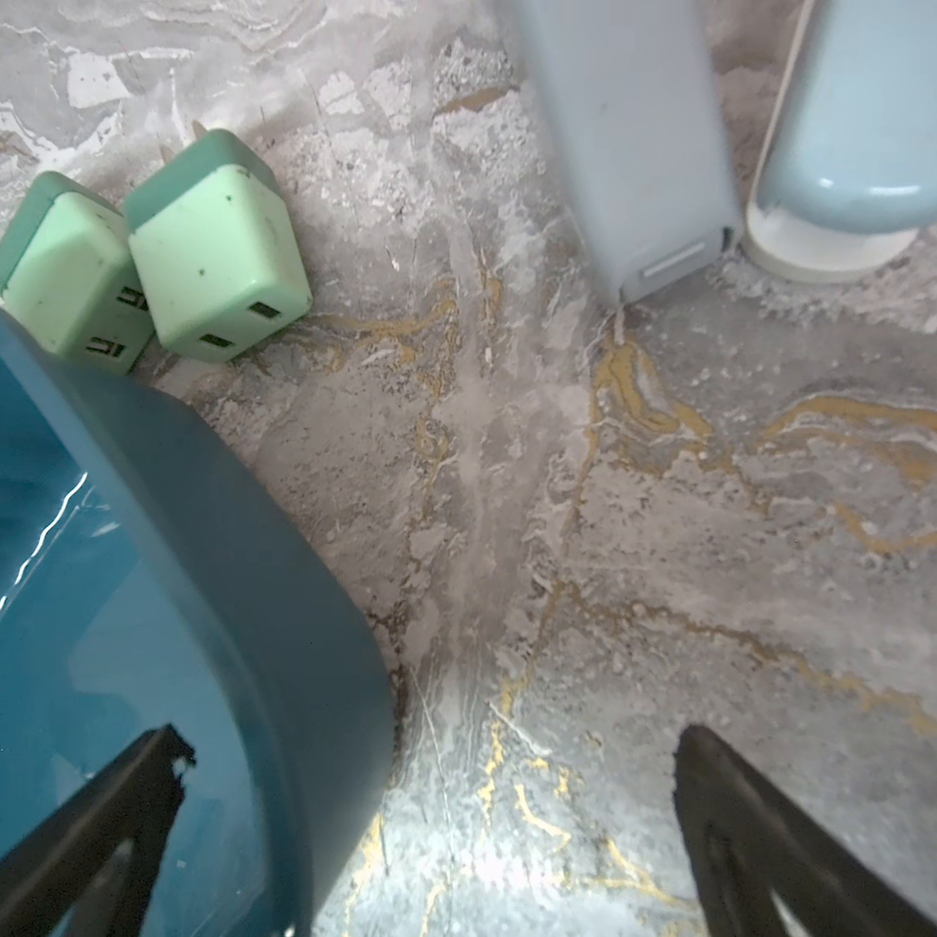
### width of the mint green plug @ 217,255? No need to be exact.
43 mm

